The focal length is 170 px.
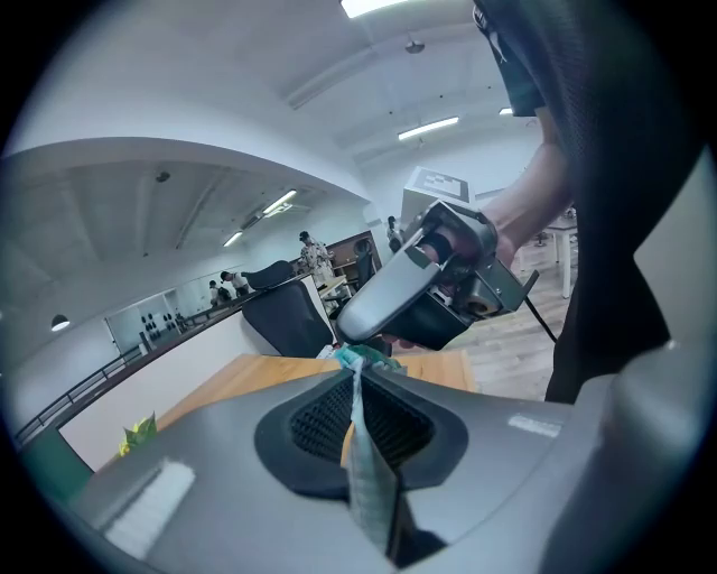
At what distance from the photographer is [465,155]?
2967 mm

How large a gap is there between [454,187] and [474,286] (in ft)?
0.306

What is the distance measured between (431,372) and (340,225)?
184.68 inches

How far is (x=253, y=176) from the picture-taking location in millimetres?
2935

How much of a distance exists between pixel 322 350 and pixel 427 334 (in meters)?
1.047

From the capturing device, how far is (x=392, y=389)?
0.254 ft

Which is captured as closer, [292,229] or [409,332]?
[409,332]

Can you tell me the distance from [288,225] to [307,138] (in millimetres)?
3386

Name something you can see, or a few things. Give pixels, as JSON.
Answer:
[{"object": "teal pouch", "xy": [369, 472]}]

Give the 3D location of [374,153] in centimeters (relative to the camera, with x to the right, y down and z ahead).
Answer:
(39.1, -316.8, 344.4)

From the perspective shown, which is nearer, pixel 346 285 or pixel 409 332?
pixel 409 332

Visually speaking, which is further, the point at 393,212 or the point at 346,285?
the point at 393,212

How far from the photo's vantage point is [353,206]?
4.351 meters

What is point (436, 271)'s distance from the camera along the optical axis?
0.120m

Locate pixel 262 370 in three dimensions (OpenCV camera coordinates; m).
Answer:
(-0.369, 0.331, 0.560)

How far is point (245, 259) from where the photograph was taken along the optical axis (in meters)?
5.463

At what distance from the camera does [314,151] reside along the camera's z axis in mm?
2055

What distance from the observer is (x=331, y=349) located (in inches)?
43.64
